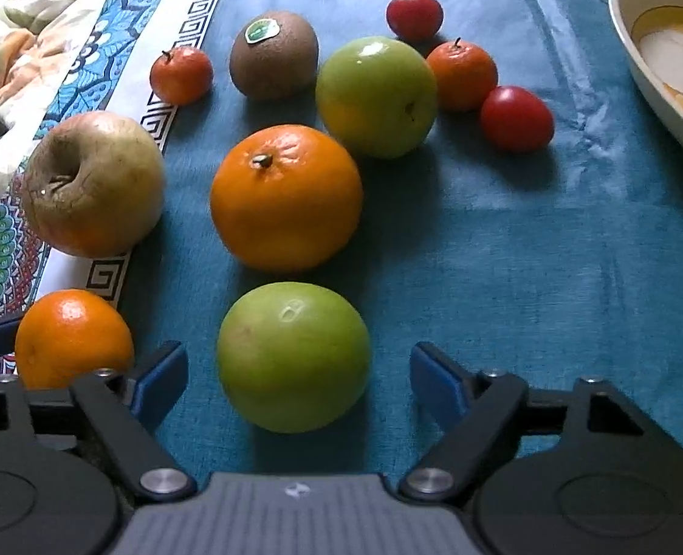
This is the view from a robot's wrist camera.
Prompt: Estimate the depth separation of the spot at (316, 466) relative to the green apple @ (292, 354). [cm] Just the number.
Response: 3.2

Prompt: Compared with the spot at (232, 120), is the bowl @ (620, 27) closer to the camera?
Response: yes

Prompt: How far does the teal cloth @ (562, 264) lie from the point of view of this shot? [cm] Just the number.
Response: 17.5

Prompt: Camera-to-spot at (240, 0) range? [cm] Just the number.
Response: 28.7

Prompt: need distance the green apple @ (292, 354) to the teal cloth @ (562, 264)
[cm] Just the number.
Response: 11.9

